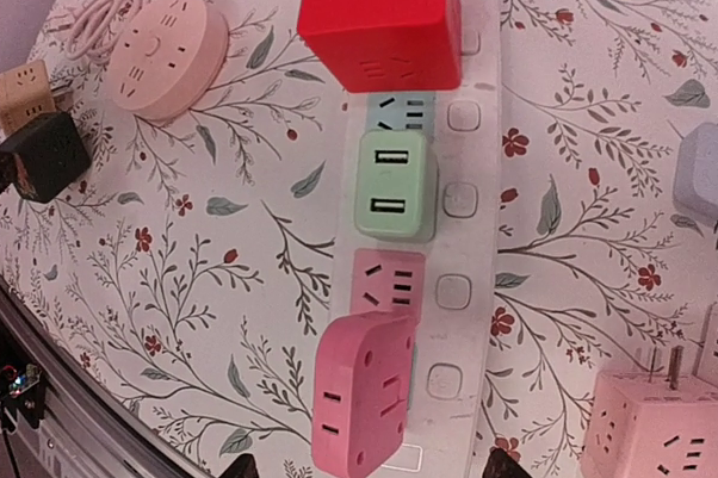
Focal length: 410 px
Operator: If a laser dot intended for the red cube adapter at (383, 33) fell on the white adapter at (710, 181), would the dot be off to the left or right of where it should be?
Robot: right
Operator: To check whether a tray fits between them, you run a ruler from the white adapter at (710, 181) toward the pink plug at (365, 354). Which way in the picture does it point, right or left?
Robot: left
Operator: If y increases upward from the bottom of the image, is the y of the red cube adapter at (383, 33) minus the y of the white adapter at (710, 181) negative or positive?
Robot: positive
